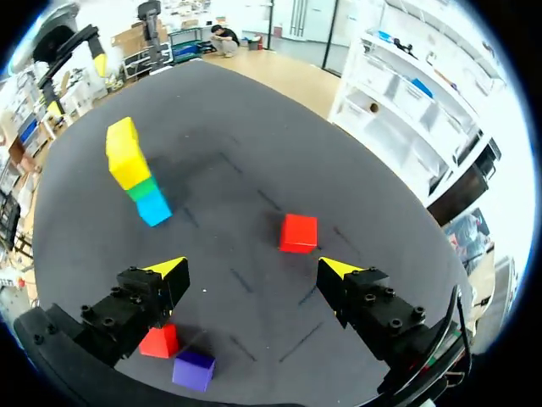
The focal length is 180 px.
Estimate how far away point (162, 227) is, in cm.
18.5
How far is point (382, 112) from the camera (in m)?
1.46
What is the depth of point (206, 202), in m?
0.21
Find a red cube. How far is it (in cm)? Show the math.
Location: (299, 234)
Endpoints: (281, 232), (318, 236)
Apparent span = sqrt((318 - 281)**2 + (236 - 232)**2) = 37 px
True span ~ 3.5 cm
Depth = focal length * true span / apparent span = 180 * 3.5 / 37 = 17.0 cm
